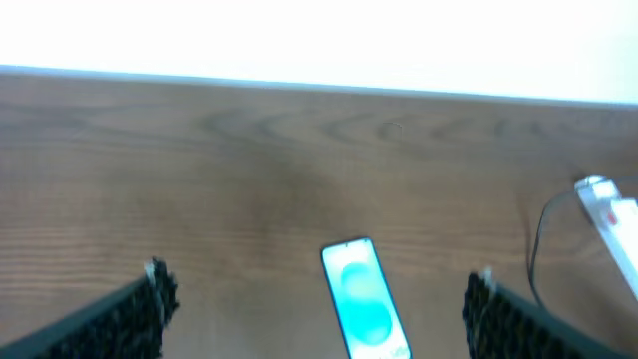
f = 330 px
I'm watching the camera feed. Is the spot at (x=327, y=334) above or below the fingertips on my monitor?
Below
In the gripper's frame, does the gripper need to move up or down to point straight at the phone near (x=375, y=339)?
Down
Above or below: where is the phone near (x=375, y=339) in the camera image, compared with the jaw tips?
Below
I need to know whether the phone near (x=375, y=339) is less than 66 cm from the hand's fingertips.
Yep
